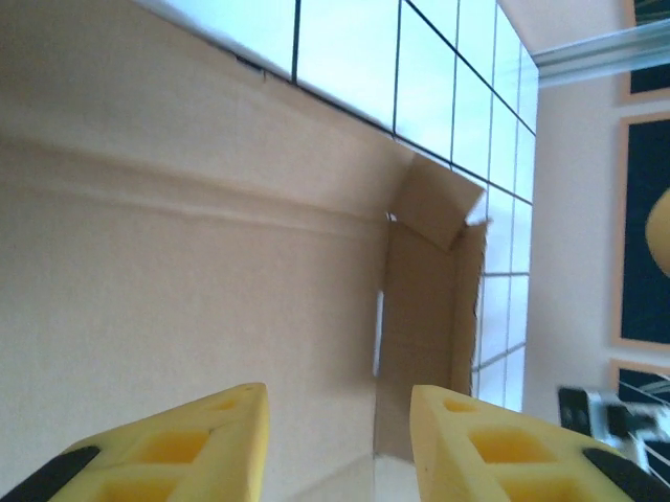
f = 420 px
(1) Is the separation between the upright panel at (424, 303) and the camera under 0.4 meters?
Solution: Yes.
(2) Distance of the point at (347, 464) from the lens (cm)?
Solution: About 26 centimeters.
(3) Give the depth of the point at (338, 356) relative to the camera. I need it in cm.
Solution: About 25 centimeters.
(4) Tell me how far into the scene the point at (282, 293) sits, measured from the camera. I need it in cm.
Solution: About 21 centimeters.
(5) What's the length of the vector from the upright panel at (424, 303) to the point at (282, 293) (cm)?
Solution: About 10 centimeters.
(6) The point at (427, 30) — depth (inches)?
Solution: About 13 inches.
